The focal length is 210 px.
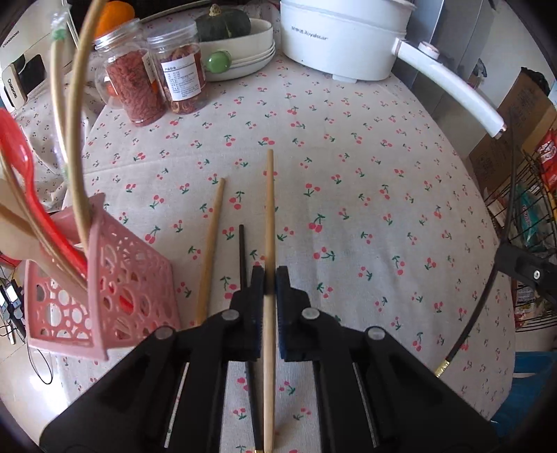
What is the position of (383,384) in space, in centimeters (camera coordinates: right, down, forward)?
(3.1, 4.5, 3.9)

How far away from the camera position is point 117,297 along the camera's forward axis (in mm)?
77

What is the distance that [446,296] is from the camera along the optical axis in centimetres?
14.7

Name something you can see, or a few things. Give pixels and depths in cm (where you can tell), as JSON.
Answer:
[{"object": "cherry-print tablecloth", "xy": [366, 209], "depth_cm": 18.9}, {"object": "black chopstick", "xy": [241, 251], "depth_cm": 17.0}, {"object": "pink utensil basket", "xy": [104, 289], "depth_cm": 6.9}, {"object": "wooden chopstick", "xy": [269, 223]}]

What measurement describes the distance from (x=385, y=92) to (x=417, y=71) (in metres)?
0.19

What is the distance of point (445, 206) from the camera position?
191mm

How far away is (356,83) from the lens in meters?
0.28

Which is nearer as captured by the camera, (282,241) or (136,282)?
(136,282)

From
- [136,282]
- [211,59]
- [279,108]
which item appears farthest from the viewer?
[279,108]

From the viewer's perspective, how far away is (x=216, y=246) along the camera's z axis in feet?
0.57

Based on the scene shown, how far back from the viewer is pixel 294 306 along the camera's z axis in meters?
0.08

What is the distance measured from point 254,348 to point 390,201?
7.53 inches

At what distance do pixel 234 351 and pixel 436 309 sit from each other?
0.19 metres

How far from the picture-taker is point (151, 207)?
186 mm

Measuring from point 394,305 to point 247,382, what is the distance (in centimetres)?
13.4

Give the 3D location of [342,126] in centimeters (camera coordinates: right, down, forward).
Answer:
(9.0, -11.4, 23.6)

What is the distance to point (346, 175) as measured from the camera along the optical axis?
0.673 feet

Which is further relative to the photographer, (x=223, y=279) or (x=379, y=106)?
(x=379, y=106)
